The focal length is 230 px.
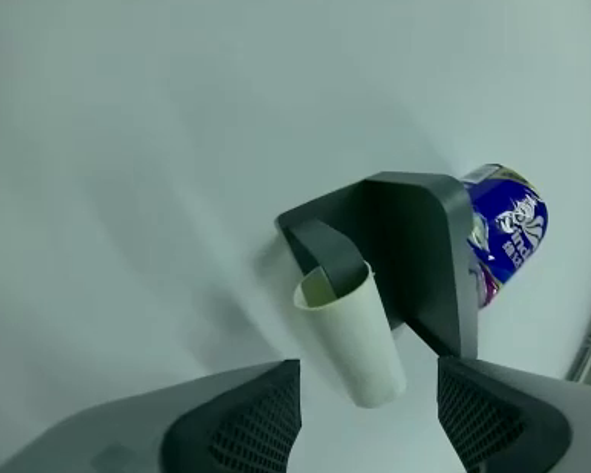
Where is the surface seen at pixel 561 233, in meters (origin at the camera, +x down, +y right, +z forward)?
(-0.015, 0.523, 0.268)

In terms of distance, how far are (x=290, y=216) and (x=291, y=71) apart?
105 mm

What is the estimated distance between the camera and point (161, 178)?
0.512 feet

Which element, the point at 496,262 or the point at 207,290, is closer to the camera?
the point at 496,262

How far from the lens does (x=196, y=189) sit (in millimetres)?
162

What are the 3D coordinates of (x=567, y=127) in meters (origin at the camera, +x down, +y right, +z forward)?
(-0.211, 0.450, 0.203)

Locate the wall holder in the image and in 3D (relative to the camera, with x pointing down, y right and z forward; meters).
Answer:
[403, 241], at (0.003, 0.080, 0.160)

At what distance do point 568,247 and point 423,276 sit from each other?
53.9 centimetres

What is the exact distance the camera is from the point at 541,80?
6.81 inches

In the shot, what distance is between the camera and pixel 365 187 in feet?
0.59

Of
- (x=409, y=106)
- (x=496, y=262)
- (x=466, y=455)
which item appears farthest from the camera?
(x=409, y=106)

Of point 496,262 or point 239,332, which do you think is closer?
point 496,262

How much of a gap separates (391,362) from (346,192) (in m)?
0.13

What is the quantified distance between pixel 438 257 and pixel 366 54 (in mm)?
166

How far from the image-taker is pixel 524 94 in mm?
177

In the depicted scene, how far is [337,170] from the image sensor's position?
0.571ft

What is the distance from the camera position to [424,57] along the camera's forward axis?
157mm

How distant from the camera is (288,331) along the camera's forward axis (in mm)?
202
